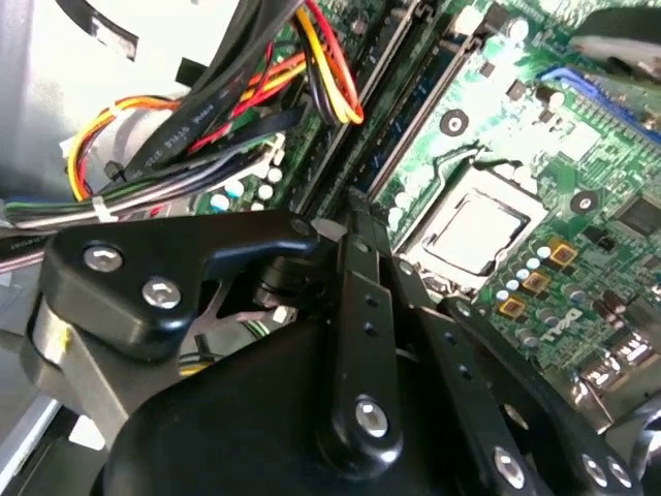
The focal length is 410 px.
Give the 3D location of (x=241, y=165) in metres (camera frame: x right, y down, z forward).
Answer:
(-0.029, -0.026, 0.135)

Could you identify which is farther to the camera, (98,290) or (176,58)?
(176,58)

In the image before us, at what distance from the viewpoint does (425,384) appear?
0.277 feet

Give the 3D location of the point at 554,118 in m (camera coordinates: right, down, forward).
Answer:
(0.092, -0.052, 0.165)

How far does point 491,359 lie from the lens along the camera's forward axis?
105 millimetres

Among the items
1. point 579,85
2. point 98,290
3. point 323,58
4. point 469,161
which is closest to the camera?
point 98,290

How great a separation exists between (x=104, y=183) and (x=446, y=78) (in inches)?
6.17

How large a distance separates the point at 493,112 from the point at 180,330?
0.148m

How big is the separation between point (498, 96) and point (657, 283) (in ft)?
0.455

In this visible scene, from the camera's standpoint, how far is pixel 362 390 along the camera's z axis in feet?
0.219

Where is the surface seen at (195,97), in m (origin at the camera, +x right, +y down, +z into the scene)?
(-0.033, -0.037, 0.101)

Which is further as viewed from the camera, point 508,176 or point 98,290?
point 508,176

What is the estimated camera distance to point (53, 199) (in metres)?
0.204

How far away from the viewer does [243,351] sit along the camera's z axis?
0.074 meters

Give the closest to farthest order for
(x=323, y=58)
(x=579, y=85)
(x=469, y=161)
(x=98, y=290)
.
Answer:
(x=98, y=290), (x=323, y=58), (x=579, y=85), (x=469, y=161)

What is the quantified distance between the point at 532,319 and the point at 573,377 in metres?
0.058

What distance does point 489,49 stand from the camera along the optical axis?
151 millimetres

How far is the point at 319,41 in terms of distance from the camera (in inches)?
3.76

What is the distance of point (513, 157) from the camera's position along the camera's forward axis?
173mm

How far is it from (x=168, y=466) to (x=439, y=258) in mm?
163

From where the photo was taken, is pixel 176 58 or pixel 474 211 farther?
pixel 474 211

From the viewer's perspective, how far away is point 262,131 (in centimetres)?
12.1

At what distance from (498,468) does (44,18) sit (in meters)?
0.213
